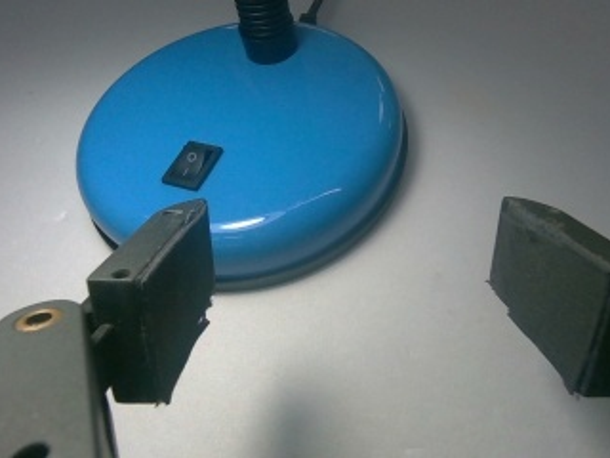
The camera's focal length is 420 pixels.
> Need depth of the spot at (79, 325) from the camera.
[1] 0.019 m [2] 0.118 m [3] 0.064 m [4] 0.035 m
[3] 0.064 m
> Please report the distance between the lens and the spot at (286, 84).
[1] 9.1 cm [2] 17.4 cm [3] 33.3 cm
[2] 17.4 cm
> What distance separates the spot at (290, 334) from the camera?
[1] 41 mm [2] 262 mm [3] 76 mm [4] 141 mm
[4] 141 mm
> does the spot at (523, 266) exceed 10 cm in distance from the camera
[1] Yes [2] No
[2] No
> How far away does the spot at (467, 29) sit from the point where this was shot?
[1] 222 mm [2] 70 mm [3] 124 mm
[1] 222 mm
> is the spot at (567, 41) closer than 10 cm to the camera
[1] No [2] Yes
[1] No
